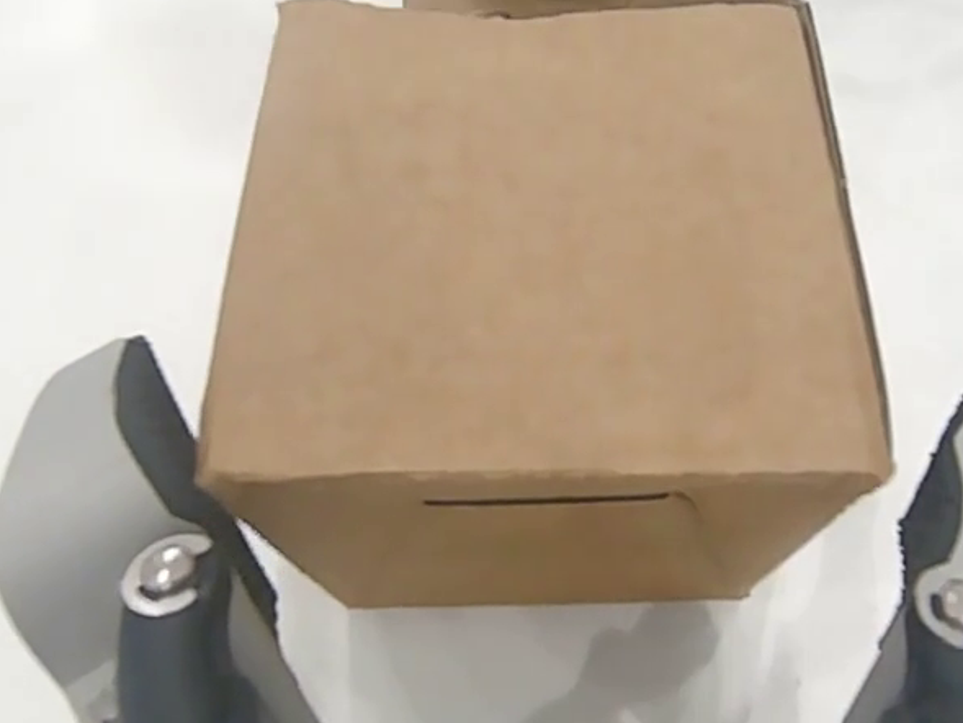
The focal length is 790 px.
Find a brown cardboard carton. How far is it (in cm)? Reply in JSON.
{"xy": [548, 323], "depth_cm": 9.4}
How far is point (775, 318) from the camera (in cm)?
9.6
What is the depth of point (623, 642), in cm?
15.5
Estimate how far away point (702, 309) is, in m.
0.096
